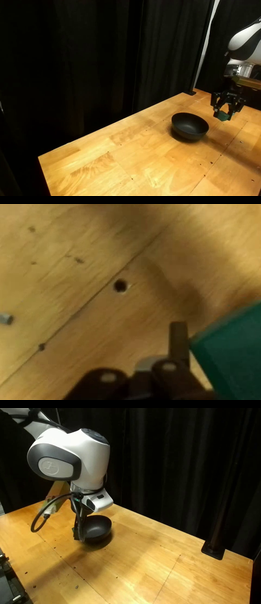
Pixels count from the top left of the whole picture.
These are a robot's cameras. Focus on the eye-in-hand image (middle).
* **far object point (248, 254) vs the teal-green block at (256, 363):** Point (248, 254).
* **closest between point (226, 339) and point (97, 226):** Point (226, 339).
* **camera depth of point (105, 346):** 28 centimetres.
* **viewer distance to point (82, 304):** 28 centimetres.
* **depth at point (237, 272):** 28 centimetres.
